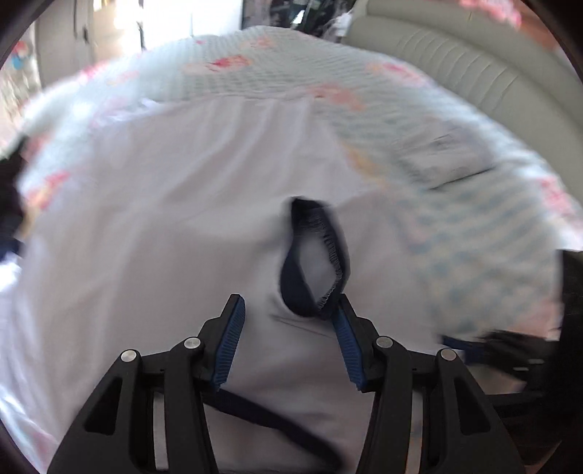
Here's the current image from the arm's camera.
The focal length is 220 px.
Give me the depth of the point at (301,323). Answer: ~13.1 cm
Please report the distance between the lens and the point at (226,174). Answer: ~21.2 cm
Please report the distance between the lens and the point at (406,327). Answer: ~13.7 cm
Taking the point at (361,334) as the reference, how far behind it is the point at (192,299) in depth? Answer: ~5.5 cm
